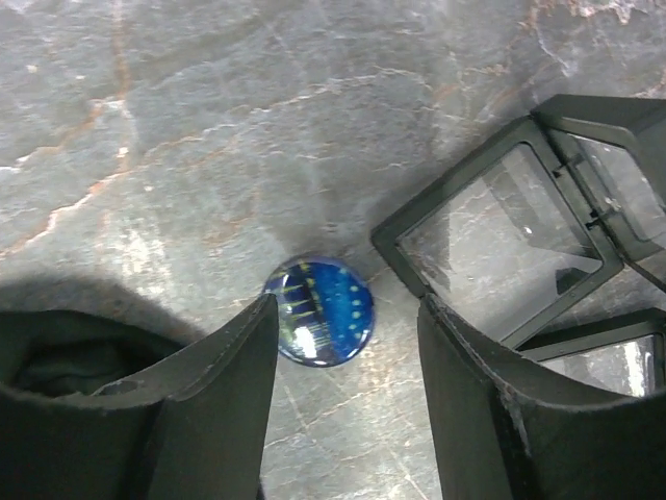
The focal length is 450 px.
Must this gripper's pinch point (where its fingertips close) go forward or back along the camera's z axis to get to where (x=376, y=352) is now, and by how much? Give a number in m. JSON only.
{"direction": "forward", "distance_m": 0.028}

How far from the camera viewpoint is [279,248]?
16.7 cm

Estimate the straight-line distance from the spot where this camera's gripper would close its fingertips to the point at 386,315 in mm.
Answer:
30

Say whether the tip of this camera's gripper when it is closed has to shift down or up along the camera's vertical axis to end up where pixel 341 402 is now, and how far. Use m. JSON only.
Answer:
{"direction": "down", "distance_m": 0.045}

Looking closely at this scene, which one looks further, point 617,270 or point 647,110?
point 617,270

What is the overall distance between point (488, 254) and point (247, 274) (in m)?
0.091

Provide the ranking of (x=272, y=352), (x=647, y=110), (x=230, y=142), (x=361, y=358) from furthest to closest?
(x=361, y=358) > (x=230, y=142) > (x=272, y=352) > (x=647, y=110)

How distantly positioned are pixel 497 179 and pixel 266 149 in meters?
0.083

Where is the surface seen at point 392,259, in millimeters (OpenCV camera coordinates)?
(22, 4, 160)

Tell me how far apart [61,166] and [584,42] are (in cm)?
18.6

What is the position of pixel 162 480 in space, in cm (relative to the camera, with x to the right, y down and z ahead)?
(-2.3, 3.2, 6.2)

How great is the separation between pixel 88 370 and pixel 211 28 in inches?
4.67

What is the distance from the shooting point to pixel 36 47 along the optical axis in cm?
14.8

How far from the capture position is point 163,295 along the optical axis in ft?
0.557

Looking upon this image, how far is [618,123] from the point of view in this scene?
0.093 metres

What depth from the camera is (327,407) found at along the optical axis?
183mm

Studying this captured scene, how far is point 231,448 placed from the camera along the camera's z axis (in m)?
0.092

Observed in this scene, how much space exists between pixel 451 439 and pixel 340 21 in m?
0.130

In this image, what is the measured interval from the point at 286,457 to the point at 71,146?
5.67 inches

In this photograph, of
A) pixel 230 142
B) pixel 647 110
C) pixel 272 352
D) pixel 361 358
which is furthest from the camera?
pixel 361 358

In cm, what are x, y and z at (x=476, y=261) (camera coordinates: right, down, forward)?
(5.5, 0.5, 16.9)

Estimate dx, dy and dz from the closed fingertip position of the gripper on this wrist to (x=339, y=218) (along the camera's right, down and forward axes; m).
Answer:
(-0.002, -0.029, 0.015)

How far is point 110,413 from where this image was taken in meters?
0.047

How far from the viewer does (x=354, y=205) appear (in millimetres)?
164

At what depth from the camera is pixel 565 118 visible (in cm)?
12.2

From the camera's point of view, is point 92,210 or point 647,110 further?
point 92,210

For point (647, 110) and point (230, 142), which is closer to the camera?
point (647, 110)
